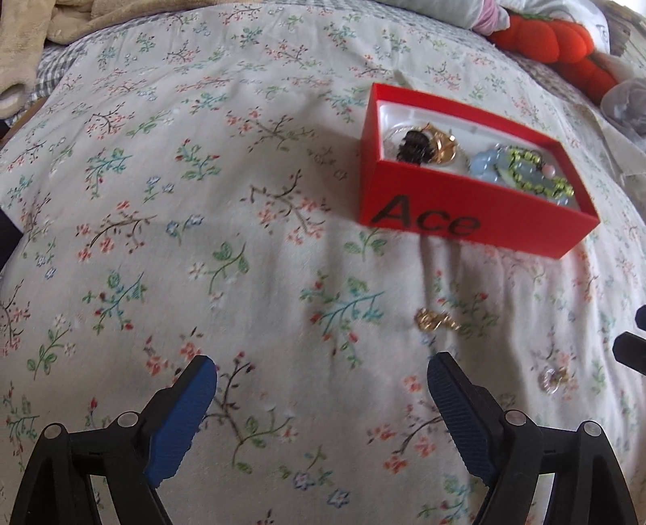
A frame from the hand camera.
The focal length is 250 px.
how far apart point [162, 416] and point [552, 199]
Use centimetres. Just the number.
24.3
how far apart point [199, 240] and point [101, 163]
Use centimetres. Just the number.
13.6
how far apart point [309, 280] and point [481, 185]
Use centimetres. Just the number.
11.3
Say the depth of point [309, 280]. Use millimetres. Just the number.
168
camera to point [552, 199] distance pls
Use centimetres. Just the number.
15.8
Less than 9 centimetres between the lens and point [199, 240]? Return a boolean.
False
